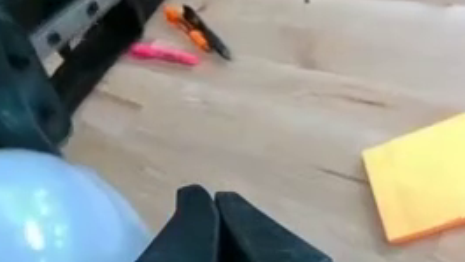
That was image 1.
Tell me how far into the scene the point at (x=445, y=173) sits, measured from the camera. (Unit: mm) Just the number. 384
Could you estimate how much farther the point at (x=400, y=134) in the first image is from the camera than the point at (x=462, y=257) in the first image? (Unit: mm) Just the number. 72
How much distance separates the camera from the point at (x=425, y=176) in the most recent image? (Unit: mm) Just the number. 389
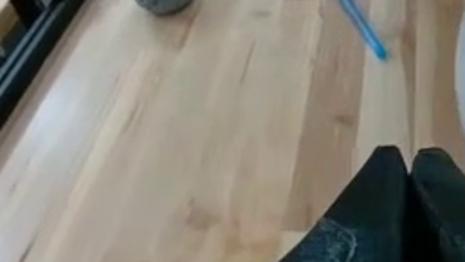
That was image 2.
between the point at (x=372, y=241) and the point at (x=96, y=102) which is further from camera point at (x=96, y=102)
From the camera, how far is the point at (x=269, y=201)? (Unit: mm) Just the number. 423
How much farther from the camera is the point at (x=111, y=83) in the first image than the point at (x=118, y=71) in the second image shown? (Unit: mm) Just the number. 98
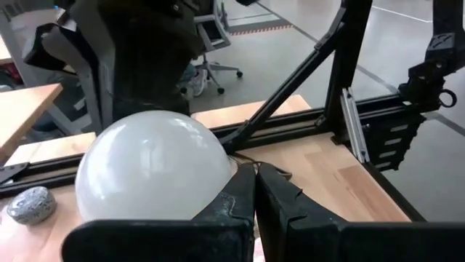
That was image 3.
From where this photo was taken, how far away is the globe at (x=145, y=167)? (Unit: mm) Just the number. 97
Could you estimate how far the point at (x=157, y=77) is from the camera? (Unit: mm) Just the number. 128
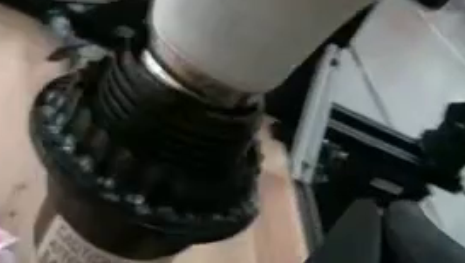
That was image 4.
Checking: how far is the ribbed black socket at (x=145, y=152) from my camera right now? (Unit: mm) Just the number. 195
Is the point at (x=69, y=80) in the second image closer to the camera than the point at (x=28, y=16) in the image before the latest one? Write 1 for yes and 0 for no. 1
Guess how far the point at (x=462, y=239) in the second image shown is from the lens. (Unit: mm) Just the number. 66
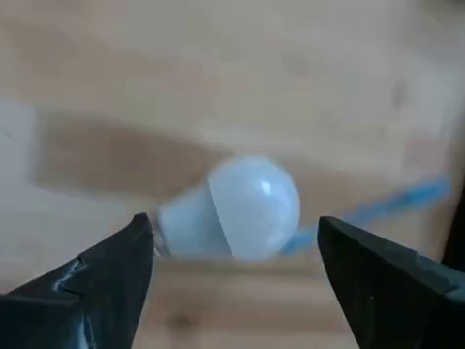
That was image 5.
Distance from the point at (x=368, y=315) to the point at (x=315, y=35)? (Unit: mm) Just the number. 185
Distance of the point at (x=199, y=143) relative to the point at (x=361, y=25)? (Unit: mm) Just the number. 140
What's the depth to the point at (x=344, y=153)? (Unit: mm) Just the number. 234
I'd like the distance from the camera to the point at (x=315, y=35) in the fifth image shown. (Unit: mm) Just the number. 213
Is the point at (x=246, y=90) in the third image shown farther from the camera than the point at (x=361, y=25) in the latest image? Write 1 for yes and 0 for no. 1
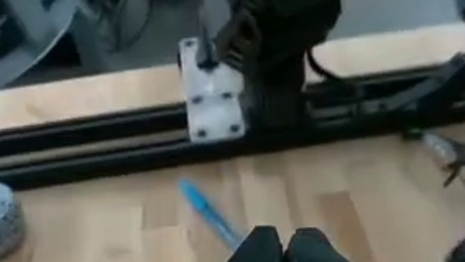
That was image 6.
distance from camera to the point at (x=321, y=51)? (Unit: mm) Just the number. 609
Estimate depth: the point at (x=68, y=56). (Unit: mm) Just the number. 1795
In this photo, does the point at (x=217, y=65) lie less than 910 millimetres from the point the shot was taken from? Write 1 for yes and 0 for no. 1
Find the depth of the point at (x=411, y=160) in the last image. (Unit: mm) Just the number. 464
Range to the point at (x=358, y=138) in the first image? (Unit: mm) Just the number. 442
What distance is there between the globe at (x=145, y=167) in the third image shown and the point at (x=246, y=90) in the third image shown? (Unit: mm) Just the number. 2197
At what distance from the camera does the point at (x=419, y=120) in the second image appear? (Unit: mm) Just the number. 426
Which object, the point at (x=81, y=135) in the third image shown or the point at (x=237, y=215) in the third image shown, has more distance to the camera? point at (x=81, y=135) in the third image shown
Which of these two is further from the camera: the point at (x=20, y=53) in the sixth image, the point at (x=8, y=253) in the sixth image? point at (x=20, y=53) in the sixth image
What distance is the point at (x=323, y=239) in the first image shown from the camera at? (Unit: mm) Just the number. 405
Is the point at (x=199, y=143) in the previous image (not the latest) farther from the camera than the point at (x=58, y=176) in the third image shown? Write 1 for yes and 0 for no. 0
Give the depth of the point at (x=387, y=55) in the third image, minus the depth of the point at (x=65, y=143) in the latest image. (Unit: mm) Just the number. 2014
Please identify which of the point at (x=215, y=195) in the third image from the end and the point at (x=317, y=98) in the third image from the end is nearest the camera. point at (x=215, y=195) in the third image from the end
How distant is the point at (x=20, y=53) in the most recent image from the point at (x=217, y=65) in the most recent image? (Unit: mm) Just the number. 935
